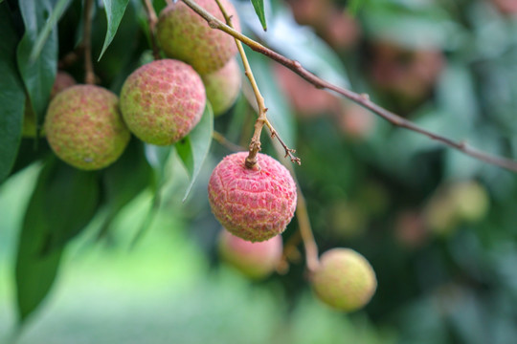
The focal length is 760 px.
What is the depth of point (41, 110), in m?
0.290
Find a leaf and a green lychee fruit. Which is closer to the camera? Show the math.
Leaf: at (52, 228), depth: about 33.6 cm
Green lychee fruit: at (252, 197), depth: about 25.9 cm
Comparison: 25.9 < 33.6
Closer to the camera: green lychee fruit
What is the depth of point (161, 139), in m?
0.274
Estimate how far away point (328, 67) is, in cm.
43.0
